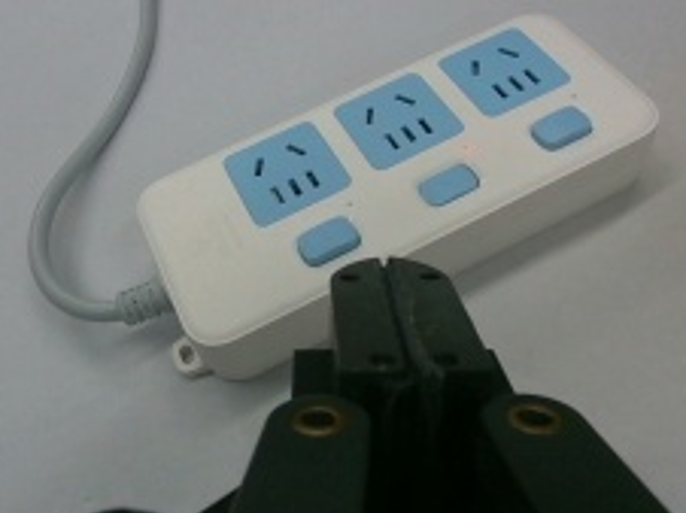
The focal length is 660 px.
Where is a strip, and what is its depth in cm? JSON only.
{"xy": [402, 177], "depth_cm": 21.2}
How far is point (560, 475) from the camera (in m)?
0.064
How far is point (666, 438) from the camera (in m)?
0.188
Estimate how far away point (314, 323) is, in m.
0.202
